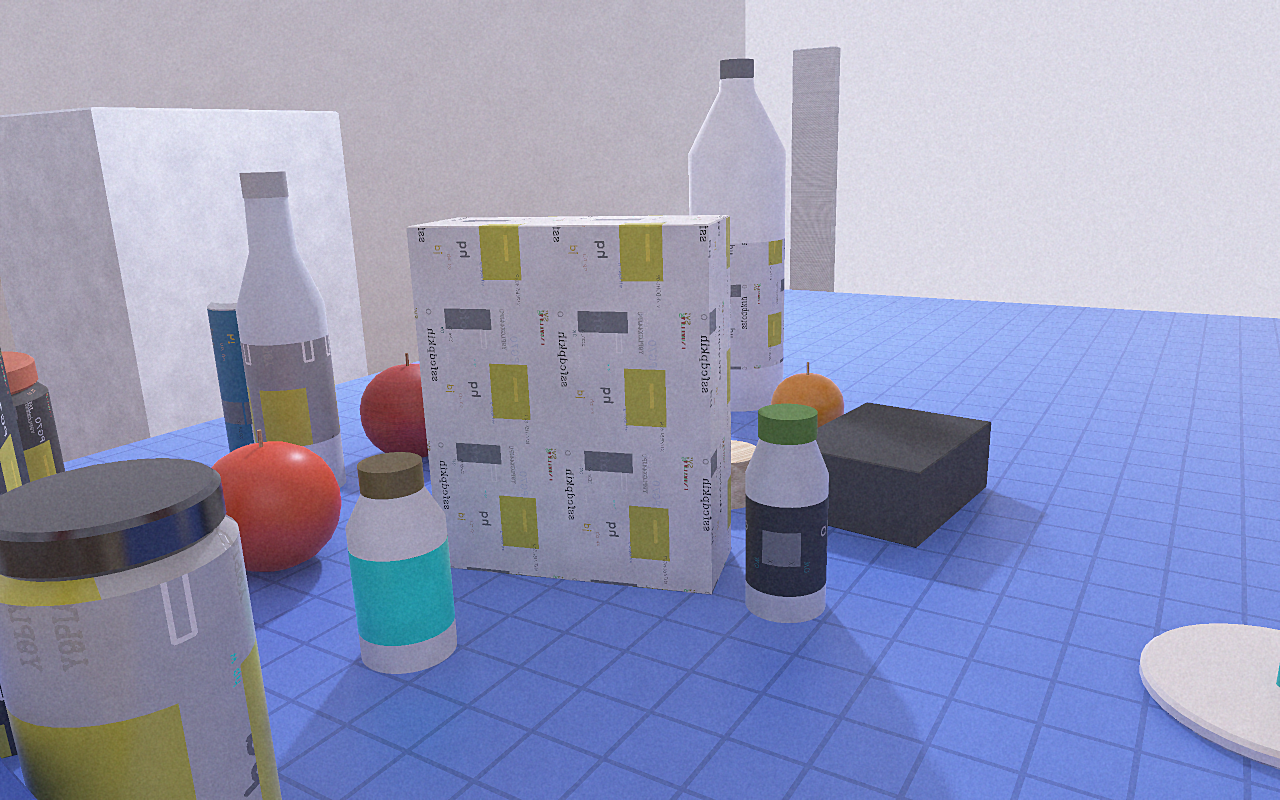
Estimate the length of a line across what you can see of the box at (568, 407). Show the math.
Real span ≈ 20.5 cm
Edges: (567, 217), (570, 579)
Apparent span = √((570 - 567)² + (579 - 217)²) = 362 px
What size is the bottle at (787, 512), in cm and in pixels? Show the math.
Real span ≈ 11.3 cm
Edges: (787, 404), (787, 622)
Apparent span = 622 - 404 = 218 px
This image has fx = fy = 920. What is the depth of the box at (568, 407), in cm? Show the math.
Depth = focal length × real span / apparent span = 920 × 20.5 / 362 = 52.1 cm
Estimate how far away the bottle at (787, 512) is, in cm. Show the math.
Depth = focal length × real span / apparent span = 920 × 11.3 / 218 = 47.7 cm
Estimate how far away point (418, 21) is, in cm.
420.3
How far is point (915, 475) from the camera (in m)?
0.55
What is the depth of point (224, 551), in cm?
28.5
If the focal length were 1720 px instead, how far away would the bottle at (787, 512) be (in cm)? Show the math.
Depth = focal length × real span / apparent span = 1720 × 11.3 / 218 = 89.2 cm
